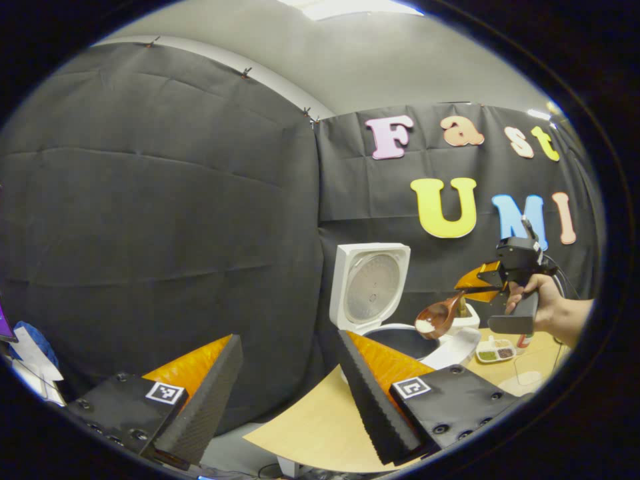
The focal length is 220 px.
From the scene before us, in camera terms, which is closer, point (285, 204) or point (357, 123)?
point (285, 204)

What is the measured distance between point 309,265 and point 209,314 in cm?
61.8

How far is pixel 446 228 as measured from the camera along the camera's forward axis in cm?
89.6

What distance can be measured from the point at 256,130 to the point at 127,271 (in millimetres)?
867

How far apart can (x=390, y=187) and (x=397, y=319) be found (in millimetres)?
772

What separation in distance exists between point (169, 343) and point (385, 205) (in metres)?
1.162

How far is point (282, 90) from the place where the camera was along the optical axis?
6.932ft

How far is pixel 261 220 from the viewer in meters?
0.870

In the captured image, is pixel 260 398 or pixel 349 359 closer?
pixel 349 359

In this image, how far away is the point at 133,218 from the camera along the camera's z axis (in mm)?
418

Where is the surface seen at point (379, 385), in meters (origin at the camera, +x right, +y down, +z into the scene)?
(0.032, 0.077, 0.076)

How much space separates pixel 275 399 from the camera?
837 millimetres

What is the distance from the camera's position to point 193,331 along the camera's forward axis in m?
0.562

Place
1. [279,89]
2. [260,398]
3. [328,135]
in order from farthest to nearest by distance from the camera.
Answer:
[279,89] > [328,135] > [260,398]

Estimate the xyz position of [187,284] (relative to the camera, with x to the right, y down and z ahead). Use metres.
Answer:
(-0.417, 0.164, 0.569)

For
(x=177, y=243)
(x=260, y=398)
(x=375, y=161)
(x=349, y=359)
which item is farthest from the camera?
(x=375, y=161)

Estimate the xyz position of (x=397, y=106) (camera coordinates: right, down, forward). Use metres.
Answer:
(0.567, -1.003, 1.097)

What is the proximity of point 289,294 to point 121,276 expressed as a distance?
0.741 meters

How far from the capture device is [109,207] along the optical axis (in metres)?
0.349

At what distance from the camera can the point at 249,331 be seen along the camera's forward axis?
0.774 meters

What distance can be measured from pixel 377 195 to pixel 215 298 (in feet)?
3.113

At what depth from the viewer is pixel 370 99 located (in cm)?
250.4
